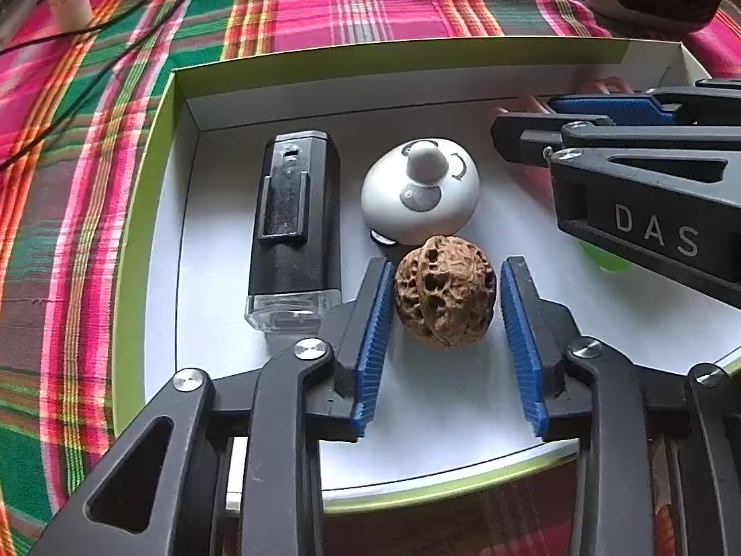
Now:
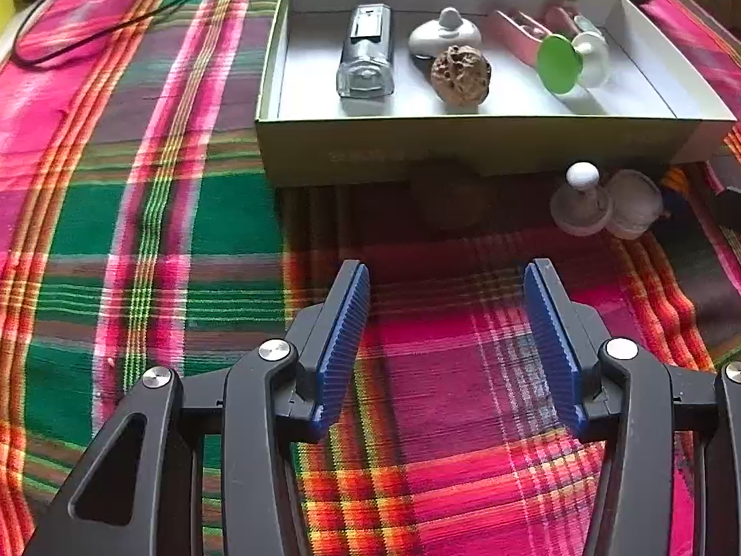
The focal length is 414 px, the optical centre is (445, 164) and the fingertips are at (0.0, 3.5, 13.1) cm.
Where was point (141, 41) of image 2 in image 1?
[30, 184]
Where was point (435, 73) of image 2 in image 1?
[401, 298]
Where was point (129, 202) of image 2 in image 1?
[50, 468]
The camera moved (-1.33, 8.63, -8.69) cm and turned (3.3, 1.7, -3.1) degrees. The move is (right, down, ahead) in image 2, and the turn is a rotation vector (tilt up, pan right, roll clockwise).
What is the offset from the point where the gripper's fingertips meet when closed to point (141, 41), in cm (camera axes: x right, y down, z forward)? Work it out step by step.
Match in image 1: (30, 184)
Lens distortion: too large to triangulate
Depth by eye ≈ 20.6 cm
Right of the camera ≈ -19.8 cm
Down from the camera ≈ -8.0 cm
Offset = (right, down, depth) − fingertips = (-19.8, -8.0, 20.6) − (0.0, 3.5, 13.1) = (-19.8, -11.5, 7.5) cm
Between the fingers? no
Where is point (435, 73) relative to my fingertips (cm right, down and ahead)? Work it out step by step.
Match in image 1: (401, 298)
Lens distortion: small
Without the rotation = (401, 298) rotated by (-3.3, -1.7, 3.1) degrees = (379, 322)
Parallax in y = 322 − 73 = 249 px
Pixels from centre = 322 − 164 = 158 px
Depth = (focal length × move down − pixels from centre × move ahead) / parallax = (414 × 8.63 − 158 × (-8.69)) / 249 = (3572.82 − (-1373.02)) / 249 = 4945.84 / 249 = 19.9 cm
Right of the camera = (x − centre x) × depth / focal length = (435 − 445) × 19.9 / 414 = -0.5 cm
Down from the camera = (y − centre y) × depth / focal length = (73 − 164) × 19.9 / 414 = -4.4 cm
Offset = (right, down, depth) − fingertips = (-0.5, -4.4, 19.9) − (0.0, 3.5, 13.1) = (-0.5, -7.9, 6.8) cm
Between the fingers? no
